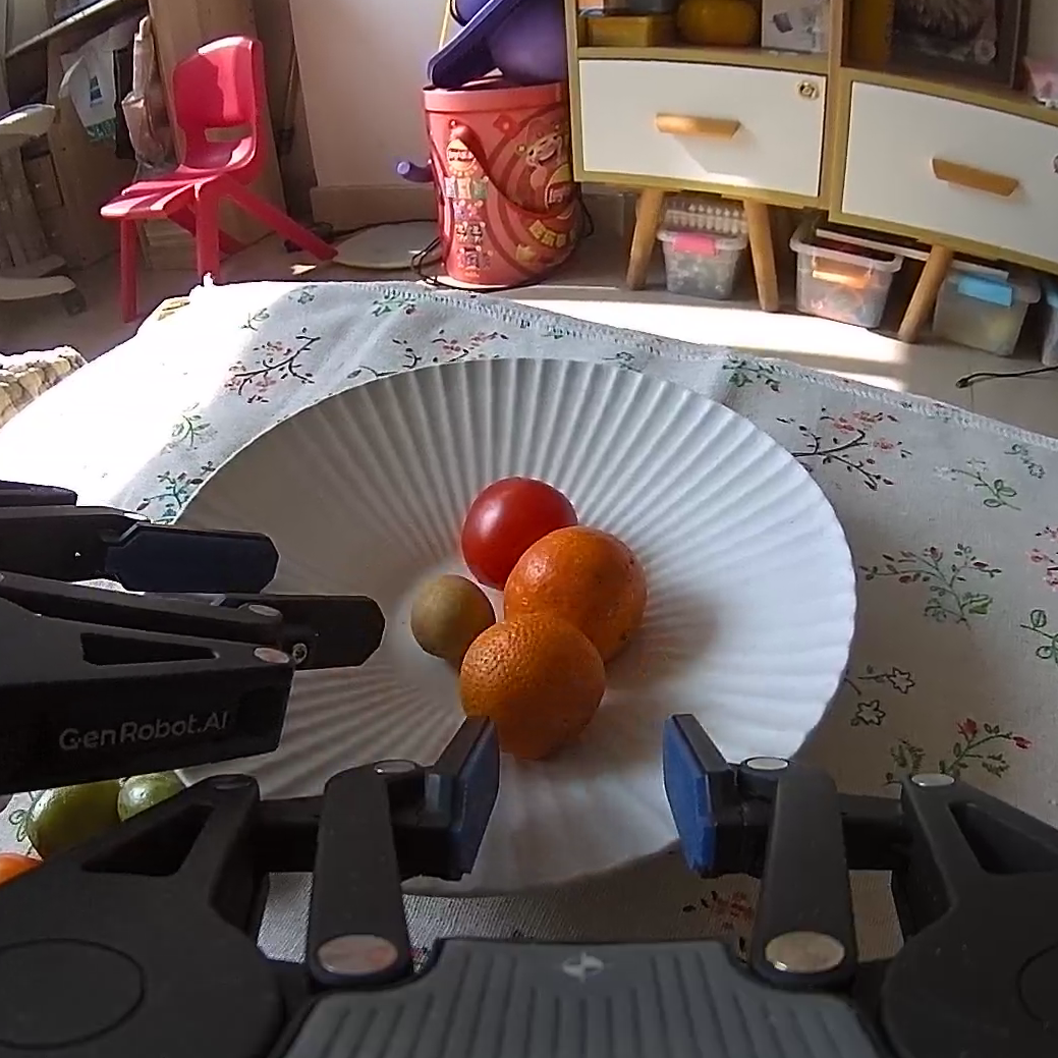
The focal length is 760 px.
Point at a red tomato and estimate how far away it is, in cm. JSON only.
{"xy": [514, 510], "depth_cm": 23.5}
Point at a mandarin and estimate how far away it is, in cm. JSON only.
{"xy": [582, 574], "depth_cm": 20.4}
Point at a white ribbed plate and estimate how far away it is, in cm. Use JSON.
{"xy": [362, 487], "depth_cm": 26.4}
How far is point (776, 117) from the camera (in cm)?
89.6
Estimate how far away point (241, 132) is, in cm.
121.6
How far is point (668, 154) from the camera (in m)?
0.99
